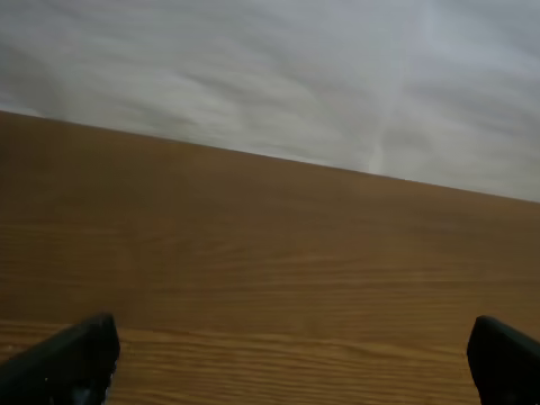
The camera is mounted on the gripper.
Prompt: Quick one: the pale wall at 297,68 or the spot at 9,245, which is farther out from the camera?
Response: the pale wall at 297,68

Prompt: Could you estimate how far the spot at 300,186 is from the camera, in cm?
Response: approx. 57.3 centimetres

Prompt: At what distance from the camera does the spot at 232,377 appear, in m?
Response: approx. 0.273 metres

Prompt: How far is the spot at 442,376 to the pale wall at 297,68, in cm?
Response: approx. 46.2 centimetres

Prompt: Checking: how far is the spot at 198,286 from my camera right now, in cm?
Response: approx. 34.7 centimetres

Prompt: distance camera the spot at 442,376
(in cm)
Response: approx. 30.8 centimetres

